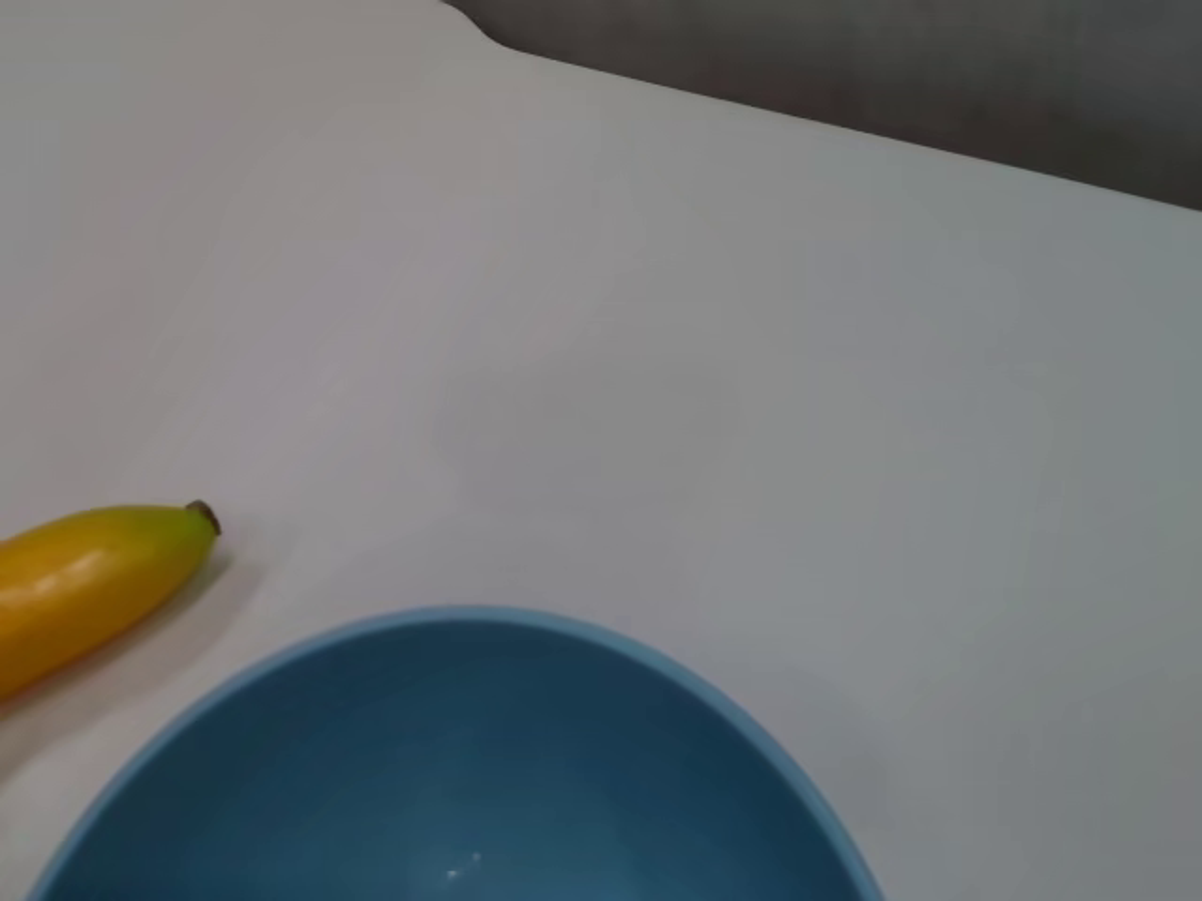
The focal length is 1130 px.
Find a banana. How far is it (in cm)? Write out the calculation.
Position in the image: (85, 573)
Edges: (59, 520), (121, 632)
Size in the image = sqrt((121 - 59)^2 + (632 - 520)^2) = 128 px
Physical size ≈ 3.6 cm
Depth = focal length * physical size / size in the image = 1130 * 3.6 / 128 = 31.8 cm
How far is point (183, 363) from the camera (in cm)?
40.9
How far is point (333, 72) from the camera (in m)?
0.535
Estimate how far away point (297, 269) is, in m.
0.441
